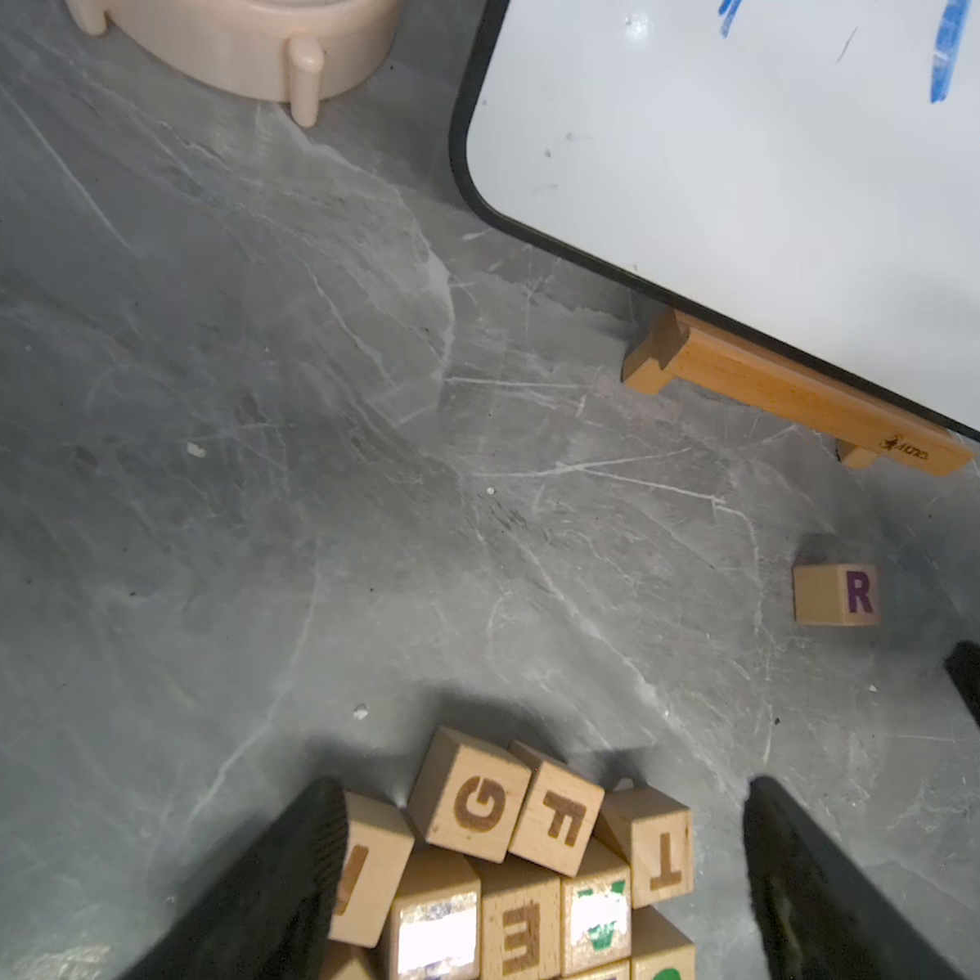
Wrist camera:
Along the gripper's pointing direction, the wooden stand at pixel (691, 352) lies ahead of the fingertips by 16 cm.
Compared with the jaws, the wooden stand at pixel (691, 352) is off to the right.
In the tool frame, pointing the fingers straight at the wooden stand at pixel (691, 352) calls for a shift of 5 cm right and 4 cm up.
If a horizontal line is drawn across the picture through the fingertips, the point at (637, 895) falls below it.
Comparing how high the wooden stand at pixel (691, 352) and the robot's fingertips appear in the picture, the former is higher.
